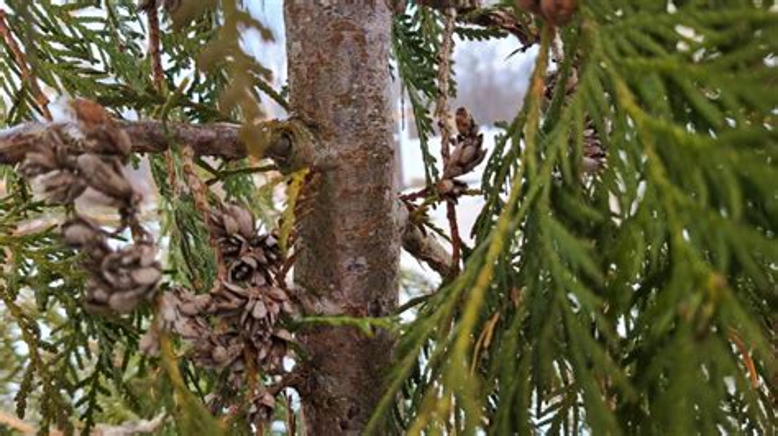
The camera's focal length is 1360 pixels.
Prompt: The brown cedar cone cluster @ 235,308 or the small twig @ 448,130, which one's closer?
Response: It's the brown cedar cone cluster.

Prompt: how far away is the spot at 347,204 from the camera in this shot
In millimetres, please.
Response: About 258 millimetres.

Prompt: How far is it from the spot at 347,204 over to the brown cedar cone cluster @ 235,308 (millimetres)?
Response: Close to 43 millimetres.

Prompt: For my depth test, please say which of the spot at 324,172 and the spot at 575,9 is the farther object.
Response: The spot at 324,172 is deeper.

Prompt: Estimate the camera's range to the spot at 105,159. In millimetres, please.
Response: The depth is 201 millimetres.

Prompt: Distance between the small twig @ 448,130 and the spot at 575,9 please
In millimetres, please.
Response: Approximately 77 millimetres.

